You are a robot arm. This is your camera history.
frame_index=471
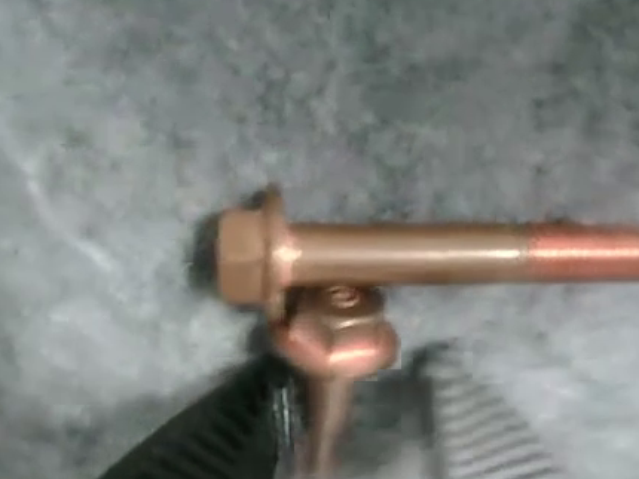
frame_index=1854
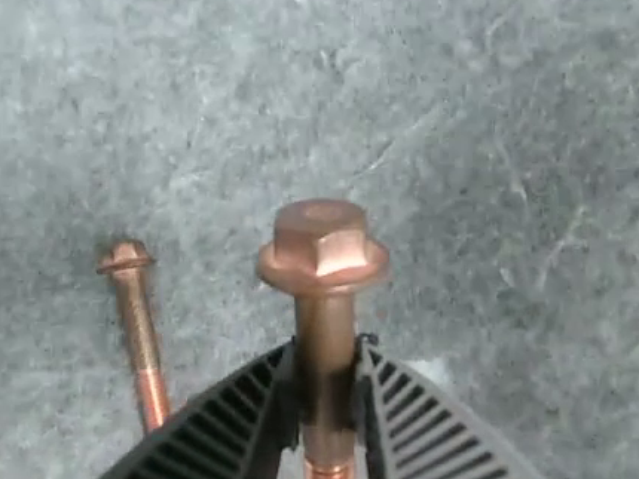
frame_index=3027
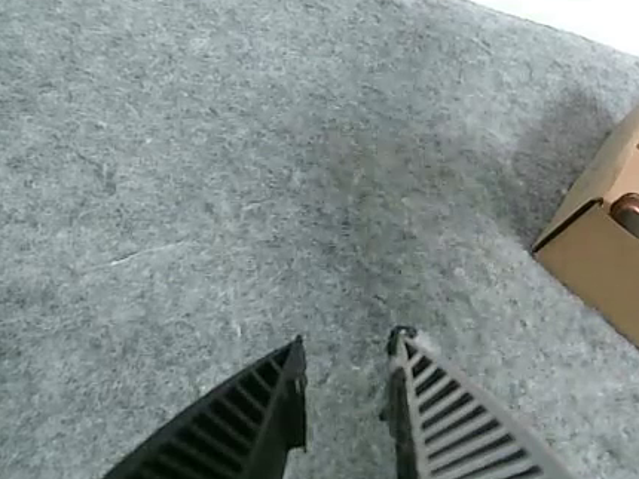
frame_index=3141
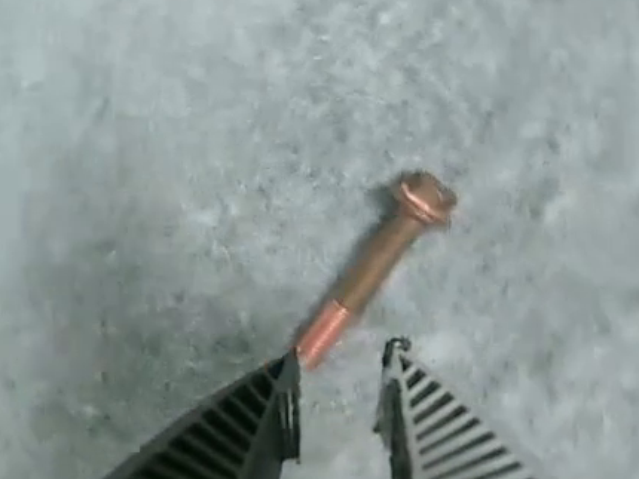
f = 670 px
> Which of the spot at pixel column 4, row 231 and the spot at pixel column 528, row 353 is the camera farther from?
the spot at pixel column 4, row 231
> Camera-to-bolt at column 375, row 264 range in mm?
~199 mm
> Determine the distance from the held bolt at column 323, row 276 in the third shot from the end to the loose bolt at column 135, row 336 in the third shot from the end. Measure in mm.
~143 mm
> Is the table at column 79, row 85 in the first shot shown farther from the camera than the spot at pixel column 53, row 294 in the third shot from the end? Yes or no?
no
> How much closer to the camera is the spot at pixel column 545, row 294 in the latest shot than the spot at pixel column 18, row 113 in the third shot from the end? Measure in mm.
73 mm
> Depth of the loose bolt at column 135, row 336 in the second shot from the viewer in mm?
~236 mm
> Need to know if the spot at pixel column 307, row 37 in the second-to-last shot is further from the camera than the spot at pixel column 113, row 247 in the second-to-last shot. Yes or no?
yes
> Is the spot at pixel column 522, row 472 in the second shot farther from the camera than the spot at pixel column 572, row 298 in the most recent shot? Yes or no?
no
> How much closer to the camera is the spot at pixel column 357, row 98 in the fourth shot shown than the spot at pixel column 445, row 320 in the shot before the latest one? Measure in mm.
90 mm
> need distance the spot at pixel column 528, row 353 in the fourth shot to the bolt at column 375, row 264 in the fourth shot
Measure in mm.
~51 mm
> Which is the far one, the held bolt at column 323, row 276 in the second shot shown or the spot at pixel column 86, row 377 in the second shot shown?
the spot at pixel column 86, row 377 in the second shot shown
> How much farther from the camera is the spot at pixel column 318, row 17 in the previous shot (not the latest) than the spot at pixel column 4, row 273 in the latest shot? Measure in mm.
117 mm
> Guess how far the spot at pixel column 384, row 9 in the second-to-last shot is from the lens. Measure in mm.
~407 mm
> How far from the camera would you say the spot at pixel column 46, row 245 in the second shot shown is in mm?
~253 mm
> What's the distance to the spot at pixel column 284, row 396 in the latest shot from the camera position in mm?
~119 mm
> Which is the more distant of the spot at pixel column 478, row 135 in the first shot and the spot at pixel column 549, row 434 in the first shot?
the spot at pixel column 549, row 434 in the first shot
